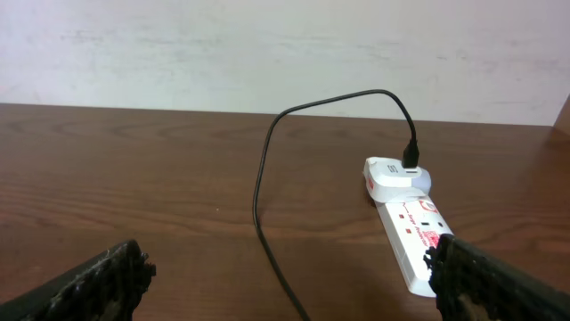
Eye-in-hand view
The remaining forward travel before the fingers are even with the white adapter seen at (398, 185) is 0.213 meters.
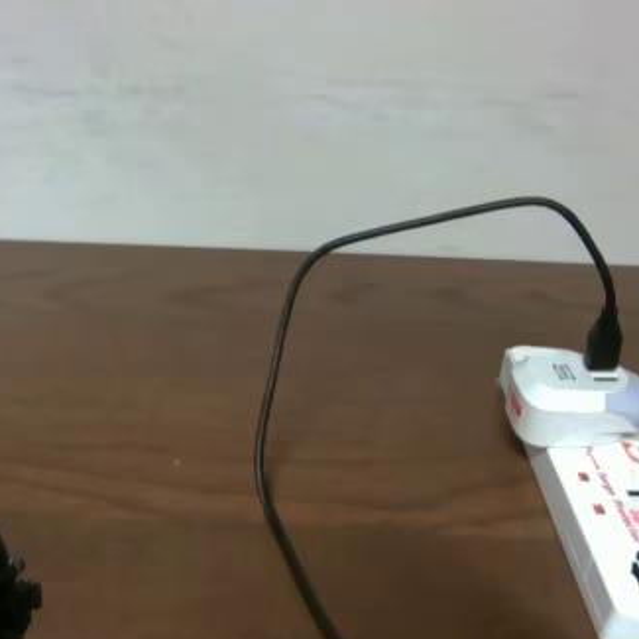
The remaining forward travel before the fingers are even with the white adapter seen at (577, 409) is 0.213 meters.
